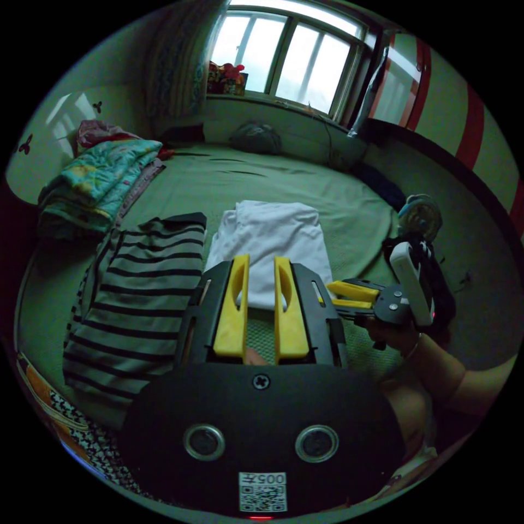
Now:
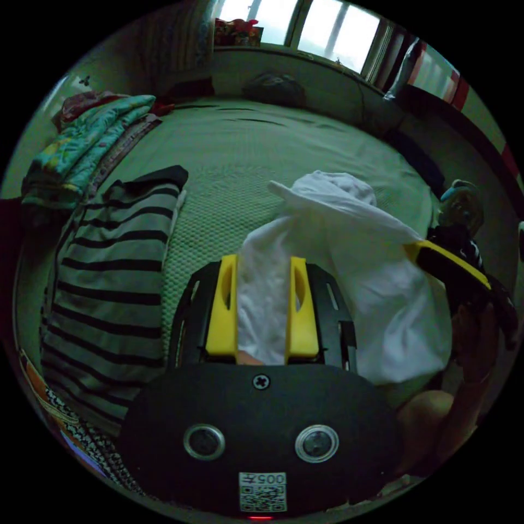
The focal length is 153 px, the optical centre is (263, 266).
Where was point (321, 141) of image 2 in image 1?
[294, 187]
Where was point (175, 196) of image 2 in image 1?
[202, 233]
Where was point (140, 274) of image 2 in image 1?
[188, 278]
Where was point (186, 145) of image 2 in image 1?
[195, 193]
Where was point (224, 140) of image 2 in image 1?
[223, 191]
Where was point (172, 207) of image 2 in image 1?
[202, 240]
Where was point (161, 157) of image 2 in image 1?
[176, 202]
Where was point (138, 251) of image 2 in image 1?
[186, 265]
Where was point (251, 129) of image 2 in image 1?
[241, 181]
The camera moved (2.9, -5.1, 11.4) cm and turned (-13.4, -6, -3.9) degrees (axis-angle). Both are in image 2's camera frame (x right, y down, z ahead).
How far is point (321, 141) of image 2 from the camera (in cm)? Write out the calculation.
In image 1: (294, 187)
Lens distortion: too large to triangulate
Estimated depth ≈ 38.1 cm
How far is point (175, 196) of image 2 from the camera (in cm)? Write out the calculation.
In image 1: (202, 233)
Lens distortion: too large to triangulate
Estimated depth ≈ 16.9 cm
